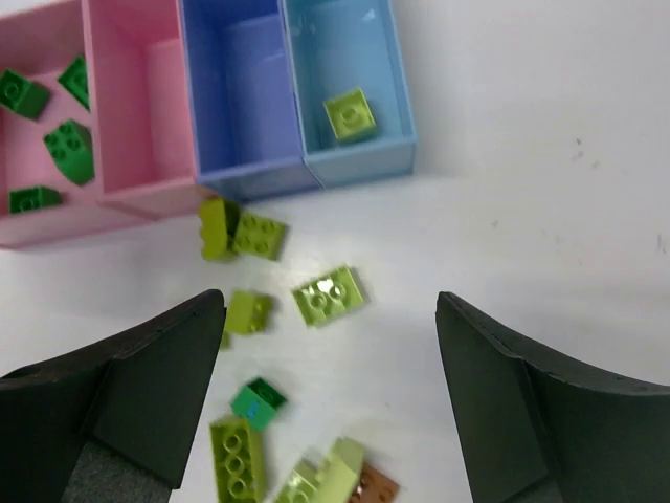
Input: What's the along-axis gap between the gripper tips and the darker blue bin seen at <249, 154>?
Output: 8.0 in
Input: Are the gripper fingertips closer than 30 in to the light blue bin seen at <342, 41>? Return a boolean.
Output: True
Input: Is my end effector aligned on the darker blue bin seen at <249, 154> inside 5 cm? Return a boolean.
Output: False
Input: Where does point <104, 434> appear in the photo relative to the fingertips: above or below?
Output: Below
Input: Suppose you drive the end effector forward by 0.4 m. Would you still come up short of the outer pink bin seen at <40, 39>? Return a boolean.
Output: False
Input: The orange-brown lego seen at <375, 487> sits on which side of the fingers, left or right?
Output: Right
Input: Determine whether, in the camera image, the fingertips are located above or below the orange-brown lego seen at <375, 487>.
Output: Above
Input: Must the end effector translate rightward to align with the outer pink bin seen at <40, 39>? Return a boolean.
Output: False
